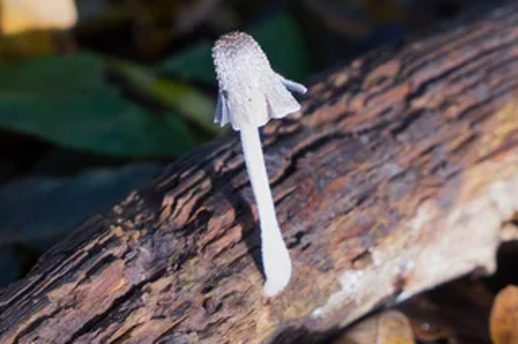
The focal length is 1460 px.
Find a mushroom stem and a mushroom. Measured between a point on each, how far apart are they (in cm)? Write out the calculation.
Mushroom stem: at (267, 216), depth ≈ 32.2 cm
Mushroom: at (246, 117), depth ≈ 31.3 cm
Difference across the image ≈ 2.2 cm
Depth difference = 32.2 - 31.3 = 0.9 cm
Distance = √(difference across the image² + depth difference²) = √(2.2² + 0.9²) = 2.4 cm
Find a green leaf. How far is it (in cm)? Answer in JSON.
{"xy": [91, 124], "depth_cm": 40.0}
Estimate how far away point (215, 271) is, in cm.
33.0
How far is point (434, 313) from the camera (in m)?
0.366
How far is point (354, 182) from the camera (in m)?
0.349
